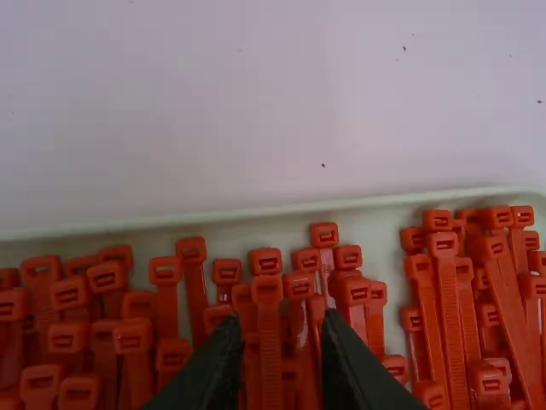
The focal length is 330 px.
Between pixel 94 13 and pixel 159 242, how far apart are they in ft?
0.298

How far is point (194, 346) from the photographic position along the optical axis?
71 mm

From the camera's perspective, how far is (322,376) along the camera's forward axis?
9.7cm

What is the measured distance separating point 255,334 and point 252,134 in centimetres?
7.1

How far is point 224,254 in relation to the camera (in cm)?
11.1

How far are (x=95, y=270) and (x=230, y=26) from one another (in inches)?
4.12

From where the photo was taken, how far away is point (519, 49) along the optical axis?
16.1 centimetres

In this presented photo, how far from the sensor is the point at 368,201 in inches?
4.75

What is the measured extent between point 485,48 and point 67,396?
0.211 m

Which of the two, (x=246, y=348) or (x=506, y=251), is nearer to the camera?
(x=246, y=348)

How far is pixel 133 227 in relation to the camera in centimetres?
10.3

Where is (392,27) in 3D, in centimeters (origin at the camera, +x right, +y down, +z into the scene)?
(5.1, -8.1, 14.9)

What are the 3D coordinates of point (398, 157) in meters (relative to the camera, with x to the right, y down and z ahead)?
(0.049, -0.021, 0.137)

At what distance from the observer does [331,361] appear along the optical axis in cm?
8.6

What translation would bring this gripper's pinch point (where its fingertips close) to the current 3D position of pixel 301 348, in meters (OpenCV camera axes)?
(0.006, 0.010, 0.010)

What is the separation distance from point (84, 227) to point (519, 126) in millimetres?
182

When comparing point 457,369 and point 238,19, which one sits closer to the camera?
point 457,369

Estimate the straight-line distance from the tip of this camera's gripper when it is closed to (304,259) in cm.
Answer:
2.7

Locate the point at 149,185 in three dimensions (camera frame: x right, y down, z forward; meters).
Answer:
(-0.046, -0.008, 0.116)

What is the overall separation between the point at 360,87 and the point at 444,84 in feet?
0.135

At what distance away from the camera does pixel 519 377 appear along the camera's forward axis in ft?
0.384

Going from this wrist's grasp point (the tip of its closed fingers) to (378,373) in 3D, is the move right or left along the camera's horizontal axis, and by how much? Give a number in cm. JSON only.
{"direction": "right", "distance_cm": 1.8}

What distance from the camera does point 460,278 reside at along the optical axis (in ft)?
0.391

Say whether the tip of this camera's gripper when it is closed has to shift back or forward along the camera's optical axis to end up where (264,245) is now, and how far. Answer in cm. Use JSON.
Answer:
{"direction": "forward", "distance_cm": 1.9}
